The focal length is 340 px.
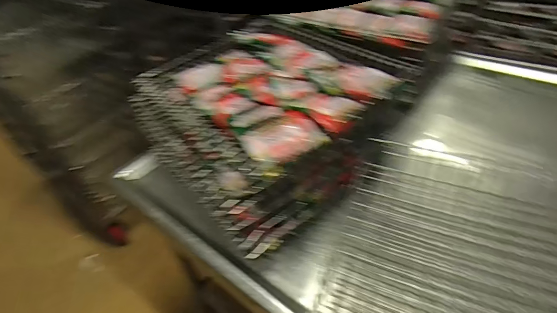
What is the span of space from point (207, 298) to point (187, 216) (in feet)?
1.956

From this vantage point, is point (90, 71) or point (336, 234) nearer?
point (336, 234)

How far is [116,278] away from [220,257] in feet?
4.423

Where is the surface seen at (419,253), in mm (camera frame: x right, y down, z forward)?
(273, 187, 657)

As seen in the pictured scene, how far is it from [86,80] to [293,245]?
1.417 metres

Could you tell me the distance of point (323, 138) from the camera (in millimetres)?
602

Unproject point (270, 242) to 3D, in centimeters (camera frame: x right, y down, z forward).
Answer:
(-1.7, 17.4, 68.6)

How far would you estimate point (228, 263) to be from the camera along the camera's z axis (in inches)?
27.30

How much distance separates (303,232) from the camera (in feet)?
2.401

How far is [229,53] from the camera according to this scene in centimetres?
91.8

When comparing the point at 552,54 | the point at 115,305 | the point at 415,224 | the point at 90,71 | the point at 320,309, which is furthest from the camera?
the point at 90,71

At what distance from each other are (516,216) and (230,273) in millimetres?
563

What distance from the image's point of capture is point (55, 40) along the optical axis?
1509mm

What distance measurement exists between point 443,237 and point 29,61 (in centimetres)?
164.9

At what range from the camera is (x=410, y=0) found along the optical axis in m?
1.011

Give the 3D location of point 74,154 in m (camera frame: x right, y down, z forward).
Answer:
(-0.906, -0.010, 1.509)

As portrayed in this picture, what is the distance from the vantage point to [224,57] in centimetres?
90.2

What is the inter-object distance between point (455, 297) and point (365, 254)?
16.4 centimetres

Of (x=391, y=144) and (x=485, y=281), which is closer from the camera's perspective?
(x=485, y=281)

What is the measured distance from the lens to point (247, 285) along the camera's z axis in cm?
65.4

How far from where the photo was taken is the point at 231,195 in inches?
25.66

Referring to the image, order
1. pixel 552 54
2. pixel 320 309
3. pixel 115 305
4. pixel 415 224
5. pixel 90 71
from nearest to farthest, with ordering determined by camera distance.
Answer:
pixel 320 309
pixel 415 224
pixel 552 54
pixel 115 305
pixel 90 71

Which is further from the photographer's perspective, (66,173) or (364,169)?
(66,173)
